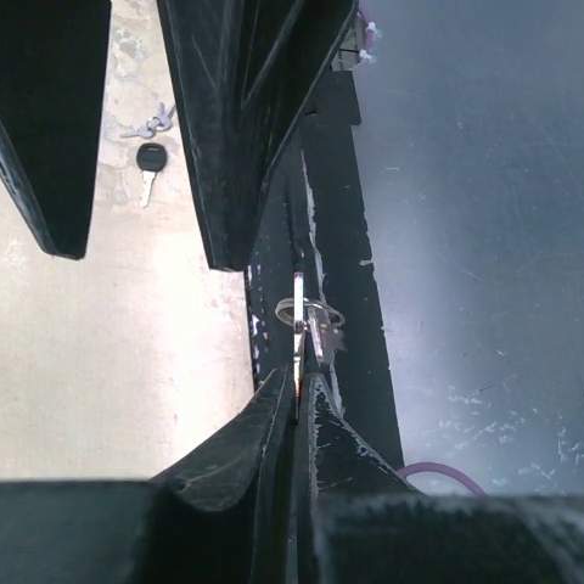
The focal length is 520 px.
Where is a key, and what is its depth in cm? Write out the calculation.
Location: (152, 157)
Endpoints: (151, 142), (151, 194)
Apparent span = 194 - 142 = 52 px
Actual span ~ 5.0 cm
Depth = focal length * actual span / apparent span = 520 * 5.0 / 52 = 50.0 cm
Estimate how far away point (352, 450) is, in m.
0.088
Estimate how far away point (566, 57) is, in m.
0.569
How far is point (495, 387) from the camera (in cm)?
44.3
